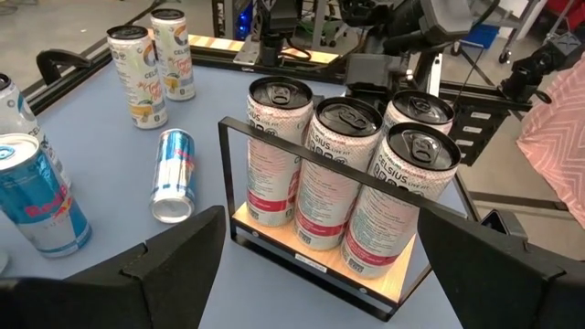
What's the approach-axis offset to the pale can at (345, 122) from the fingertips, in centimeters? I'd say 12.9 centimeters.
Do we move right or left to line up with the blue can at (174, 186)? The blue can at (174, 186)? left.
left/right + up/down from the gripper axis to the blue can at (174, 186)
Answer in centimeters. Move 15.7 centimeters to the left and 8.8 centimeters down.
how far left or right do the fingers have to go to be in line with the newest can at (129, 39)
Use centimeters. 24.1 centimeters to the left, roughly.
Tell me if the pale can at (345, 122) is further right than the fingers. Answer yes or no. Yes
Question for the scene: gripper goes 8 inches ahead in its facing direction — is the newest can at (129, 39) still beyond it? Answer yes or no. Yes
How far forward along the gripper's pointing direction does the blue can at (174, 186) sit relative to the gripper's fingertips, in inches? 9.0 inches more.
